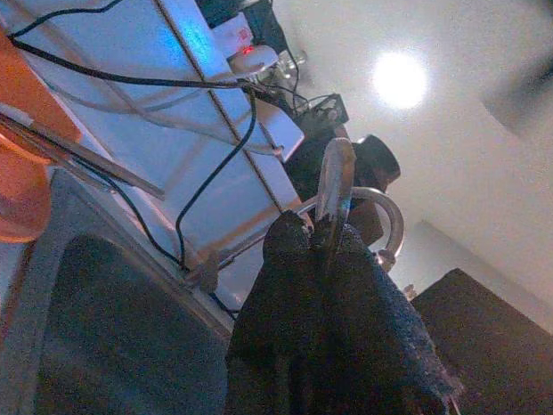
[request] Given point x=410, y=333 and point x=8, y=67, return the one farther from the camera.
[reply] The farther one is point x=8, y=67.
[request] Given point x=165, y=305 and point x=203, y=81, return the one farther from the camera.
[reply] The farther one is point x=165, y=305.
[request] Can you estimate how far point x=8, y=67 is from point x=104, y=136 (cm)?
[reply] Just about 15.5 cm.
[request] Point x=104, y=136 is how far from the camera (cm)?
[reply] Estimated at 44.9 cm.
